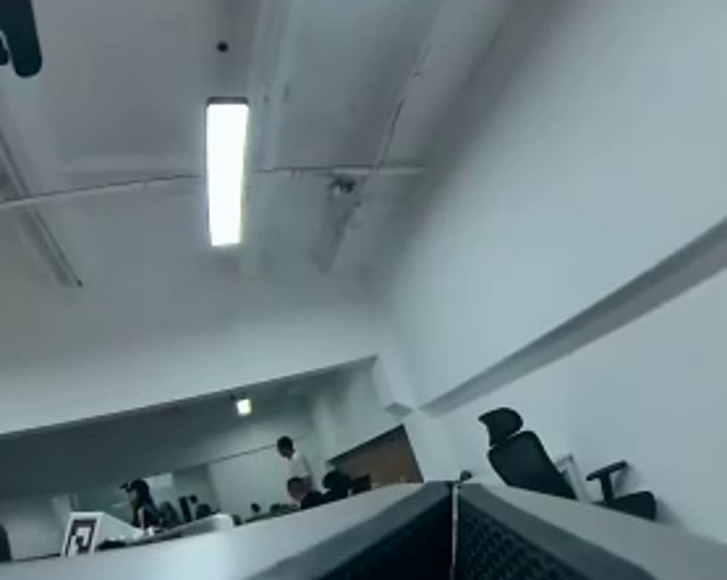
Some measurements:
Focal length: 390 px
Checking the point at (464, 406) against the point at (247, 463), the farther from the camera turns out to be the point at (247, 463).
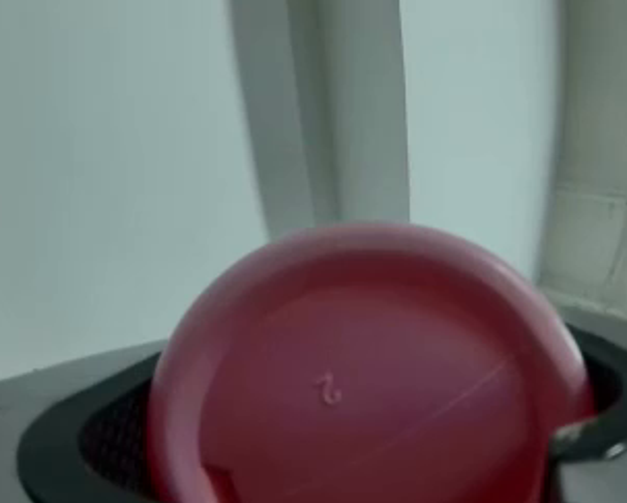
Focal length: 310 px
Checking the point at (106, 77) against the point at (147, 286), the farther from the camera turns out to be the point at (147, 286).
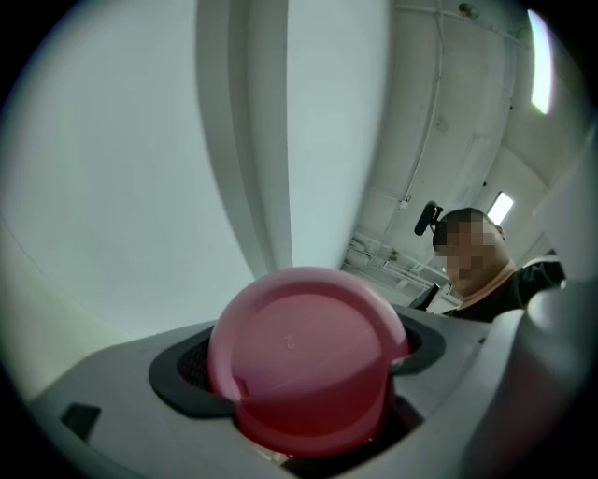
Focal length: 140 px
Checking the point at (350, 188) against the point at (346, 167), the farther from the camera turns out to be the point at (350, 188).
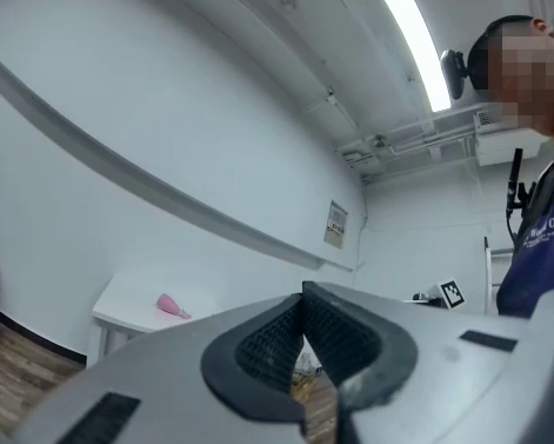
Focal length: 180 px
Checking the point at (191, 59) against the point at (358, 216), the farther from the camera turns out to be the point at (358, 216).
